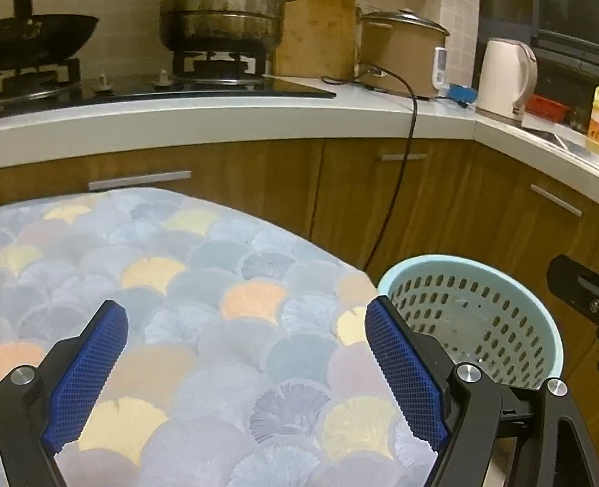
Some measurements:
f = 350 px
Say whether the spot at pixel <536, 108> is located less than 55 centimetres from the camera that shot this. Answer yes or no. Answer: No.
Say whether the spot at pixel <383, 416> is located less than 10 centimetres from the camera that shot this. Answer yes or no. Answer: No.
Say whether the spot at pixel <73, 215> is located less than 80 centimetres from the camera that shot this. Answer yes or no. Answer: Yes.
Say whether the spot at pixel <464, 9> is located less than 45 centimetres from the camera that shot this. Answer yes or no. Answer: No.
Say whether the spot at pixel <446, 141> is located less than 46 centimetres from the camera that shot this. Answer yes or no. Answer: No.
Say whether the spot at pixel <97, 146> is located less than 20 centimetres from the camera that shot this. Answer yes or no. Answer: No.
